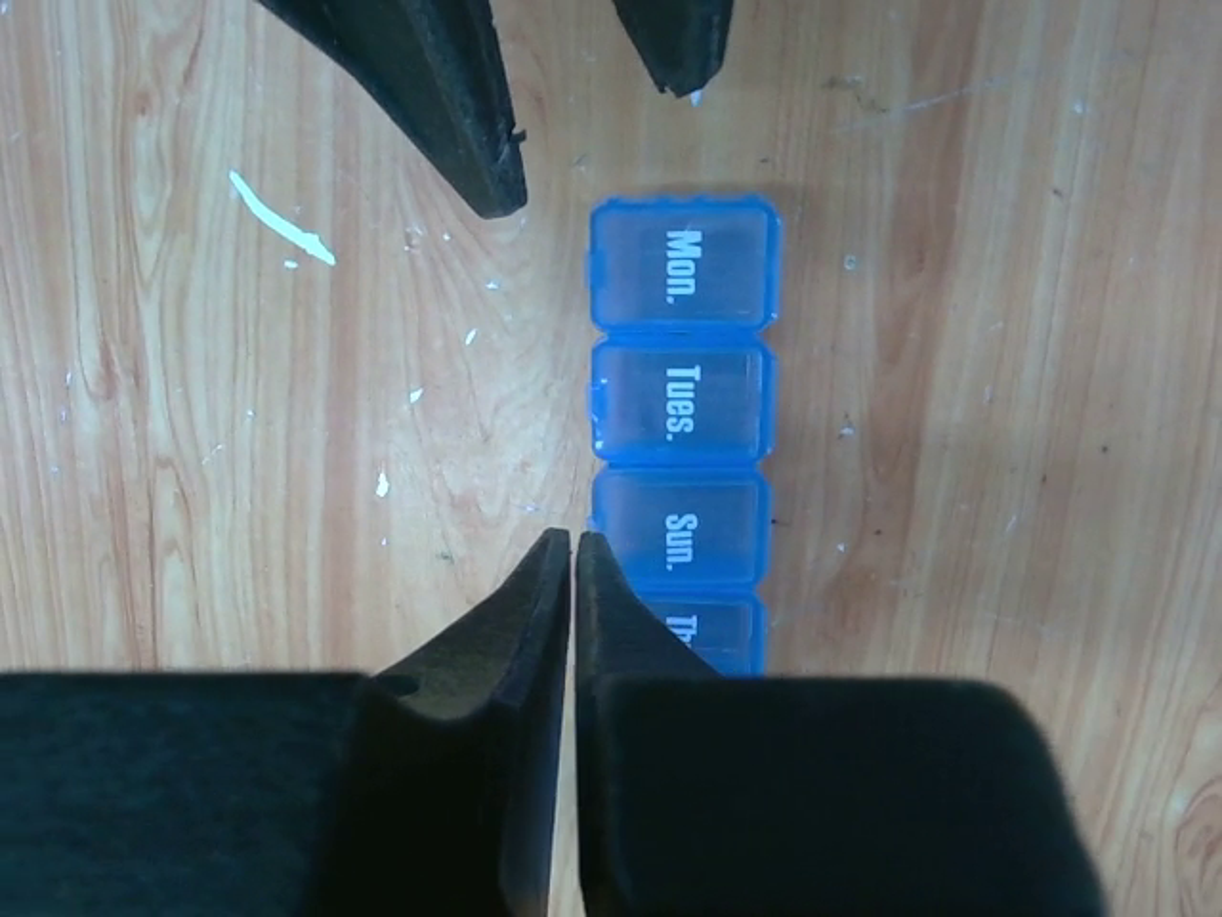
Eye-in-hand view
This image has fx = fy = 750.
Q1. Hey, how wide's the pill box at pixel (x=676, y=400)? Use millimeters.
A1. It measures about 27 millimeters.

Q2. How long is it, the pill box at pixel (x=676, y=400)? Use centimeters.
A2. 3.9 centimeters, roughly.

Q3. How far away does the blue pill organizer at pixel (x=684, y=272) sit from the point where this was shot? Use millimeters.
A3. Close to 153 millimeters.

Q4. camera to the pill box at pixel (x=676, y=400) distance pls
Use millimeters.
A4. 159 millimeters or so.

